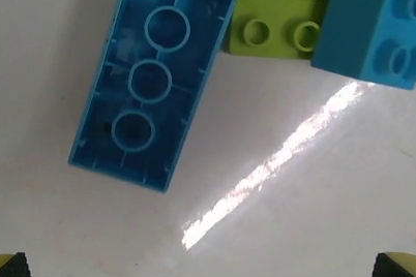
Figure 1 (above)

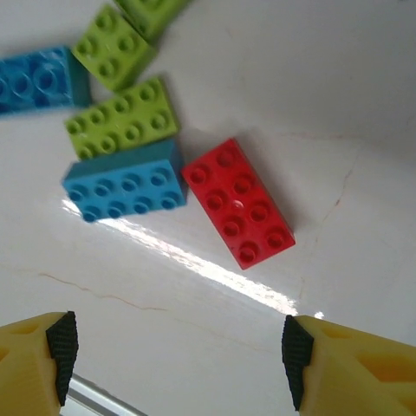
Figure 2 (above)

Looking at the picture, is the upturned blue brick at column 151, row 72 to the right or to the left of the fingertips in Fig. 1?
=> left
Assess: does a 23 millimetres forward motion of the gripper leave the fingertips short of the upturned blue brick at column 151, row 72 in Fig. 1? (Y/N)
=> Y
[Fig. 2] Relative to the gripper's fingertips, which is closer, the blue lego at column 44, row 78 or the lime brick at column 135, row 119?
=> lime brick
